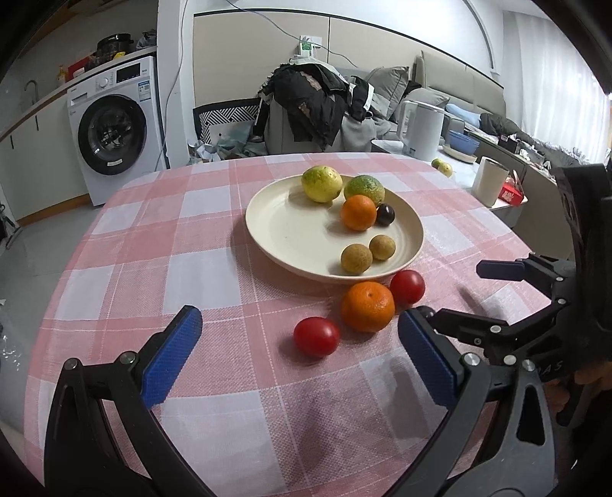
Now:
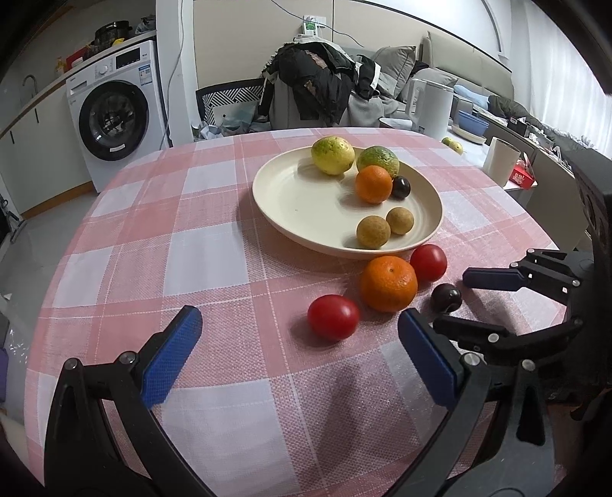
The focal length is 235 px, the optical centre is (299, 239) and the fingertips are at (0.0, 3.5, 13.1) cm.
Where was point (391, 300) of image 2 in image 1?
[368, 321]
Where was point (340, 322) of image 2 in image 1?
[323, 341]
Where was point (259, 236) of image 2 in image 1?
[251, 261]
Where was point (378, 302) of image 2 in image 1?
[357, 323]
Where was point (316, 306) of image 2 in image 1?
[301, 326]
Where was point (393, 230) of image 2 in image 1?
[375, 256]
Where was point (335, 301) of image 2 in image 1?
[318, 322]
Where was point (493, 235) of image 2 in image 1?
[475, 257]
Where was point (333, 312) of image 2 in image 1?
[317, 332]
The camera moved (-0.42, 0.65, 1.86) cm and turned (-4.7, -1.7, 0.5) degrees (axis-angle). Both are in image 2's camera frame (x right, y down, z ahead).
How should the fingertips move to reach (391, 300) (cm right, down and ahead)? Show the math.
In image 1: (368, 321)
Lens distortion: small
With the camera's turn undone = (368, 321) rotated by (4.7, 1.7, -0.5) degrees = (374, 300)
Disparity in x = 374 - 391 = -17 px
Pixels from centre = 374 - 299 = 75 px
Depth = (focal length × move right - pixels from centre × move ahead) / disparity = (235 × (-0.42) - 75 × 1.86) / (-17) = (-98.7 - 139.5) / (-17) = -238.2 / (-17) = 14.0 cm
Right of the camera ≈ 6.0 cm
Down from the camera ≈ 4.0 cm
Offset = (right, down, depth) - fingertips = (6.0, 4.0, 14.0) - (0.0, 3.5, 13.1) = (6.0, 0.5, 0.9) cm
Between the fingers? no
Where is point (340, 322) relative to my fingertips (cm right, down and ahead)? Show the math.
In image 1: (323, 341)
Lens distortion: too large to triangulate
Depth ≈ 12.9 cm
Right of the camera ≈ 2.4 cm
Down from the camera ≈ 4.8 cm
Offset = (right, down, depth) - fingertips = (2.4, 4.8, 12.9) - (0.0, 3.5, 13.1) = (2.4, 1.3, -0.2) cm
Between the fingers? maybe
